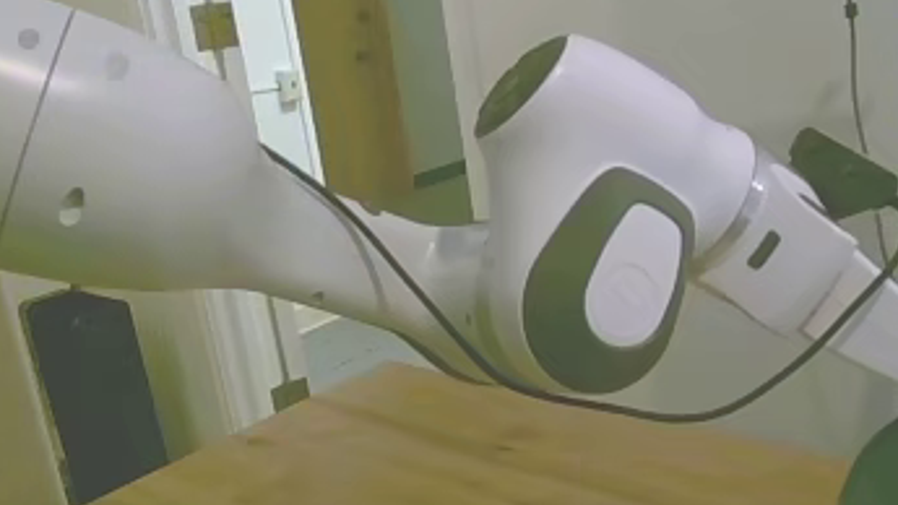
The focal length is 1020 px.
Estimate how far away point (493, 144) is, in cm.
50.2
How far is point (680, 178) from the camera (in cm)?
51.4
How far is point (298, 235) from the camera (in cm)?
52.8
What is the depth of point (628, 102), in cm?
50.1
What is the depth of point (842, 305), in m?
0.51
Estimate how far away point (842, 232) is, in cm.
50.1
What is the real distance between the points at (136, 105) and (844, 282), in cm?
33.8
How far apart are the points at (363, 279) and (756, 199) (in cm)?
21.4
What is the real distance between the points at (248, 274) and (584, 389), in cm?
17.5
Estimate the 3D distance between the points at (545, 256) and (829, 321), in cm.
15.1
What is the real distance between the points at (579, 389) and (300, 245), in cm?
16.4
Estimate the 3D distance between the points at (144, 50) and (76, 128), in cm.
4.7
